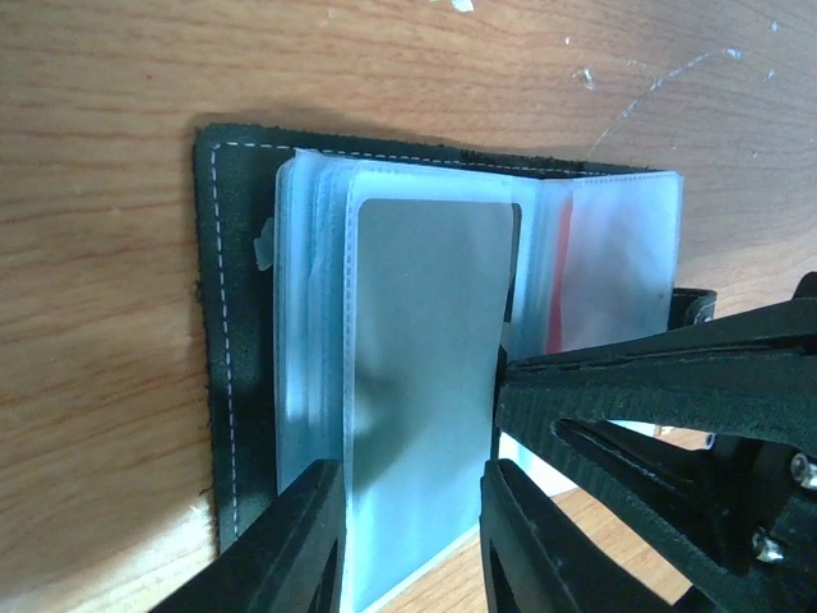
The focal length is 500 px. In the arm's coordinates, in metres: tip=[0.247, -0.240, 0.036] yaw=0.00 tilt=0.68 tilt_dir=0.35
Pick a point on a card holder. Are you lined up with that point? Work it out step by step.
Card holder: pixel (212, 331)
Where the gripper would land if lowered vertically: (382, 469)
Gap right in the image ≈ -0.027 m
Gap up in the image ≈ 0.031 m
Image right, in the arm's axes = (cos(yaw), sin(yaw)) = (cos(0.00), sin(0.00)) = (1.000, 0.000)
Image up, in the arm's axes = (-sin(yaw), cos(yaw)) = (0.000, 1.000)
Move = gap right × image right + gap up × image up = -0.027 × (1.000, 0.000) + 0.031 × (0.000, 1.000) = (-0.027, 0.031) m
Goal = tip + move = (0.247, -0.240) + (-0.027, 0.031) = (0.220, -0.209) m
Length of the move = √((-0.027)² + 0.031²) = 0.041 m
Lined up (within 0.02 m)? 0.041 ≥ 0.02, so no
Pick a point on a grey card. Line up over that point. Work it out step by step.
Grey card: pixel (432, 383)
Where the gripper would land if lowered vertically: (382, 469)
Gap right in the image ≈ 0.015 m
Gap up in the image ≈ 0.014 m
Image right, in the arm's axes = (cos(yaw), sin(yaw)) = (cos(0.00), sin(0.00)) = (1.000, 0.000)
Image up, in the arm's axes = (-sin(yaw), cos(yaw)) = (0.000, 1.000)
Move = gap right × image right + gap up × image up = 0.015 × (1.000, 0.000) + 0.014 × (0.000, 1.000) = (0.015, 0.014) m
Goal = tip + move = (0.247, -0.240) + (0.015, 0.014) = (0.262, -0.226) m
Length of the move = √(0.015² + 0.014²) = 0.021 m
Lined up before the move (within 0.02 m)? 0.021 ≥ 0.02, so no
